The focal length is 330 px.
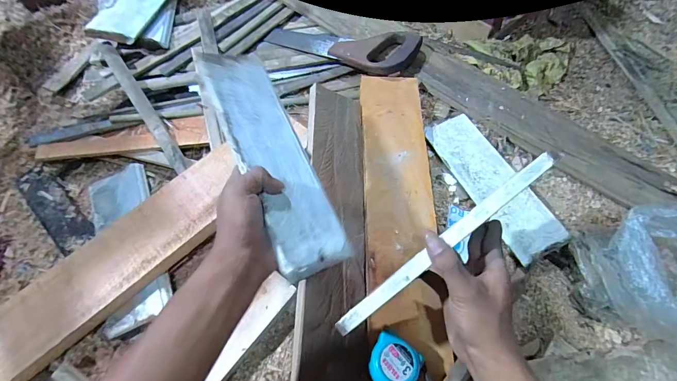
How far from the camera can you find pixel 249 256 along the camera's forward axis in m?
0.29

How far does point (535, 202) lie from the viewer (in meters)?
0.50

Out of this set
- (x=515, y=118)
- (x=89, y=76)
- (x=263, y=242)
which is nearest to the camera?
(x=263, y=242)

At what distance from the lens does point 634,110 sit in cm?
60.1

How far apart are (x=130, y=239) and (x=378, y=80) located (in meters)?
0.47

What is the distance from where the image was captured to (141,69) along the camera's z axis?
0.63m

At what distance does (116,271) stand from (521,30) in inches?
32.25

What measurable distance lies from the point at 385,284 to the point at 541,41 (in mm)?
618

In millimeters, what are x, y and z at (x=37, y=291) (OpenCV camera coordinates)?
(-411, 138, 453)

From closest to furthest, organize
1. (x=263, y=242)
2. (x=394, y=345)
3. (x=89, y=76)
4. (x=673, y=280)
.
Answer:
(x=263, y=242) → (x=394, y=345) → (x=673, y=280) → (x=89, y=76)

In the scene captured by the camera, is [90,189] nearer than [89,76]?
Yes

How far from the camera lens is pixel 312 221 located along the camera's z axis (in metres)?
0.34

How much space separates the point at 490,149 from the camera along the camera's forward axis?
556mm

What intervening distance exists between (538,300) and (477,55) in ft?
1.43

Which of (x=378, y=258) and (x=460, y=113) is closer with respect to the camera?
(x=378, y=258)

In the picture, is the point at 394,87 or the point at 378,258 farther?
the point at 394,87

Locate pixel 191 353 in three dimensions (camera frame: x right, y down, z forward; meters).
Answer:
(-0.114, 0.127, 0.257)

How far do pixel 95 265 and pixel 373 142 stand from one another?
0.44m

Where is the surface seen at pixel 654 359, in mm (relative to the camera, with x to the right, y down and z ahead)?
(378, 203, 397)

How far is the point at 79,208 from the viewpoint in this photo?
56.2cm

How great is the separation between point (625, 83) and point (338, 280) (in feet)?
2.16

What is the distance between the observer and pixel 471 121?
0.58m

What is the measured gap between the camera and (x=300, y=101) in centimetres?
62.8
